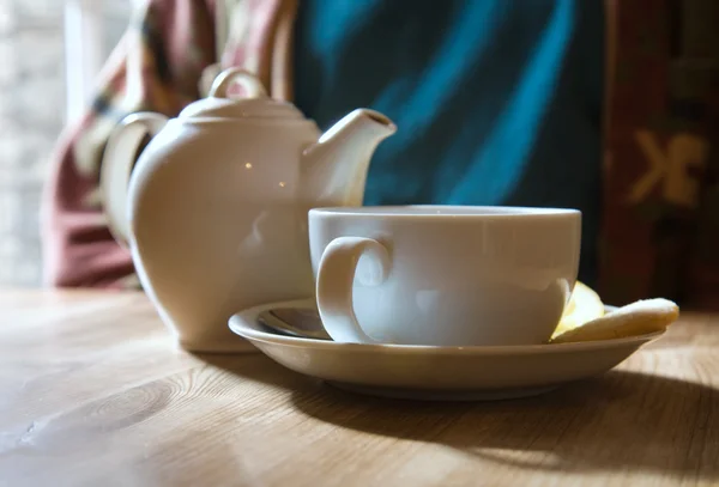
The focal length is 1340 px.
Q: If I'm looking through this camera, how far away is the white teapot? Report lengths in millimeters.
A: Approximately 561 millimetres
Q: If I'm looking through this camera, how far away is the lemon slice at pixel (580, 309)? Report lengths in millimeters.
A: Approximately 568 millimetres
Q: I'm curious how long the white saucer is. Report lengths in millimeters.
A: Approximately 148 millimetres
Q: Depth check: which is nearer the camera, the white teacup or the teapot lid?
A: The white teacup
